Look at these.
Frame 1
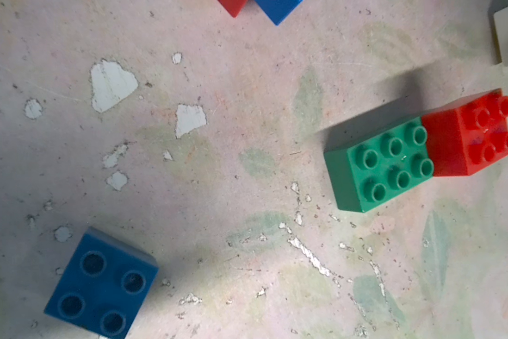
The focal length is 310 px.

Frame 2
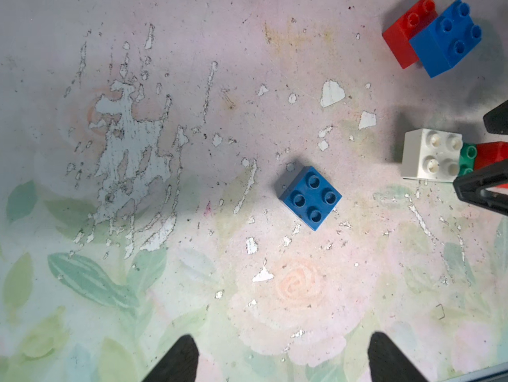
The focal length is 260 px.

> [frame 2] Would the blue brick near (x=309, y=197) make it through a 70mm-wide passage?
yes
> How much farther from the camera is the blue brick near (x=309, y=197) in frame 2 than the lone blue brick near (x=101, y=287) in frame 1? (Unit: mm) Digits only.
66
